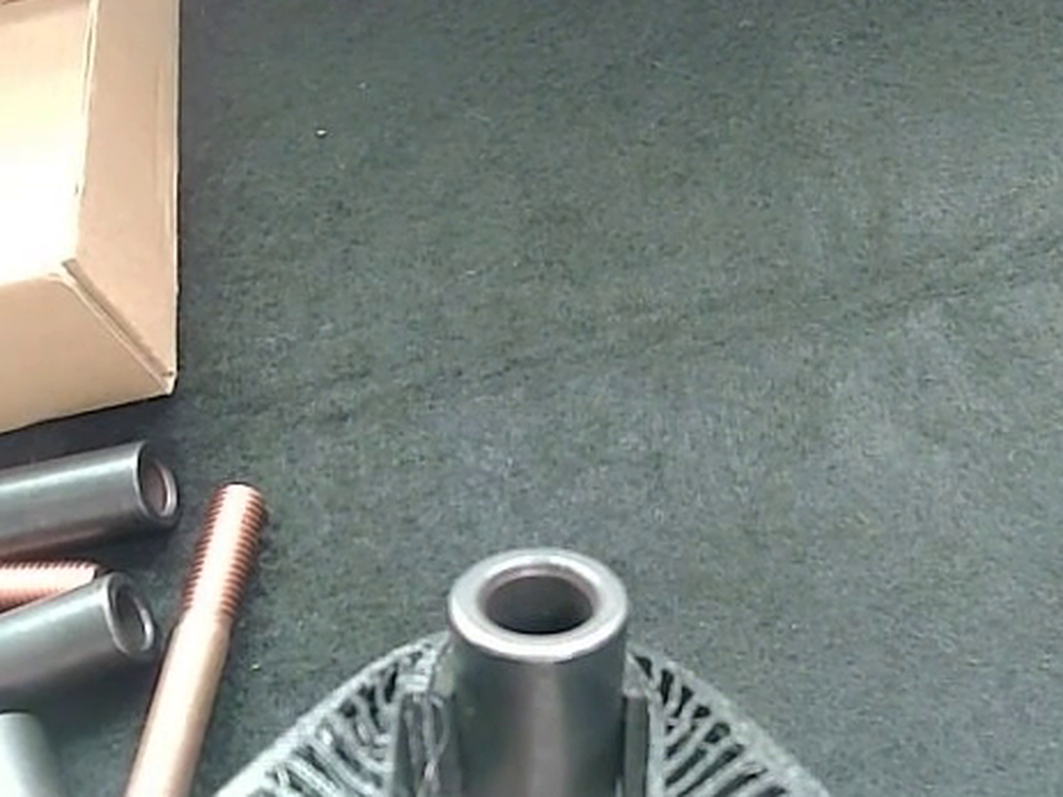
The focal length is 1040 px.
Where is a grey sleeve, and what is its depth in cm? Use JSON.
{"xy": [538, 715], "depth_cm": 11.0}
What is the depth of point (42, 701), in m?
0.196
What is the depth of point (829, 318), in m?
0.214
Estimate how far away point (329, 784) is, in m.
0.099
